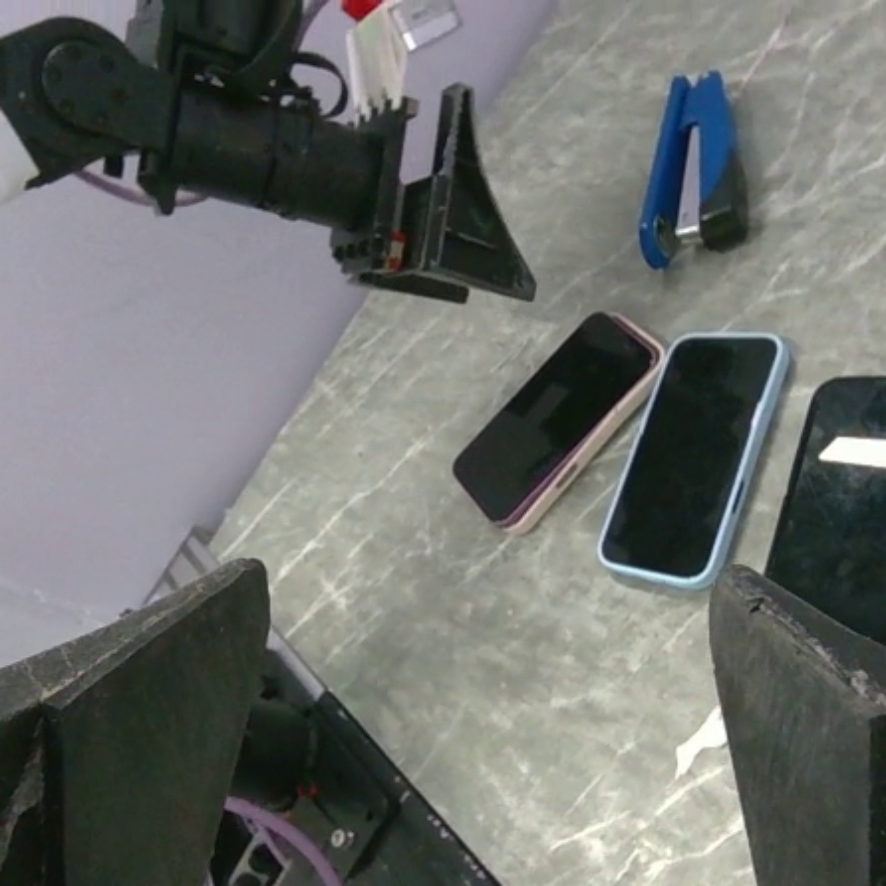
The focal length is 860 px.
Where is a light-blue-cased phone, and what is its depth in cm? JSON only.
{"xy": [678, 501], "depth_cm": 47.2}
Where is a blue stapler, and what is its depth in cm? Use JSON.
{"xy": [696, 183], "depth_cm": 55.3}
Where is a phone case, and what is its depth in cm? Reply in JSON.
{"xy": [738, 505], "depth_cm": 45.3}
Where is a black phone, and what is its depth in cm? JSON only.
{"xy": [867, 507], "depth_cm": 40.8}
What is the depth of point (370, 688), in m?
0.574
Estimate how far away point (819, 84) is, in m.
0.560
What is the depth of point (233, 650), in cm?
13.2
